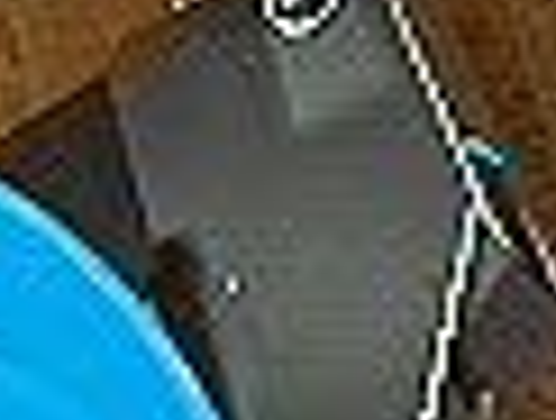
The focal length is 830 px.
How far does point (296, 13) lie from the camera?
61.2cm

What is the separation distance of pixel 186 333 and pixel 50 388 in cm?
39.5

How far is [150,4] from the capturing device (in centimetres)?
98.0

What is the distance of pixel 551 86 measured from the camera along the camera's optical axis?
2.714ft

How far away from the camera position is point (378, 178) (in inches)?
22.32

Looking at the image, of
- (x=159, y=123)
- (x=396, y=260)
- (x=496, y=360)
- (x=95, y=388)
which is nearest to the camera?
(x=95, y=388)

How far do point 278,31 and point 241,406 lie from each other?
0.888 feet

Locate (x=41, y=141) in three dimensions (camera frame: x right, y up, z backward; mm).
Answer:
(-217, 64, -742)

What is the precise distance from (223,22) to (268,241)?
17.7cm

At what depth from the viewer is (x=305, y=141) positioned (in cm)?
59.4

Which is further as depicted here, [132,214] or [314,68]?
[132,214]

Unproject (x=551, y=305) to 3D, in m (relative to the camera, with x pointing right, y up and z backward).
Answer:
(0.181, -0.067, -0.600)

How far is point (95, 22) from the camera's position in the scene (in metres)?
1.00

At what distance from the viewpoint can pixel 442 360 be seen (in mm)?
527

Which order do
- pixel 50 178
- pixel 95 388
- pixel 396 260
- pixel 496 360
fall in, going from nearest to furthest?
pixel 95 388 < pixel 396 260 < pixel 496 360 < pixel 50 178

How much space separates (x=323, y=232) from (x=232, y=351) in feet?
0.34

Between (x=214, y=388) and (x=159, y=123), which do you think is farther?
(x=159, y=123)

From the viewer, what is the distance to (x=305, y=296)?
0.57 metres

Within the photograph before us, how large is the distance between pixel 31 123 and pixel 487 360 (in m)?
0.45

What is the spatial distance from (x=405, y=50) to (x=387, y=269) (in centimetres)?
14.7

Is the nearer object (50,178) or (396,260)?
(396,260)

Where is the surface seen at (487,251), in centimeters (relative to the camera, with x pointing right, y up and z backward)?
(12.6, -2.7, -54.2)

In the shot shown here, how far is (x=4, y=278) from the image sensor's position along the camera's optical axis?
164 mm
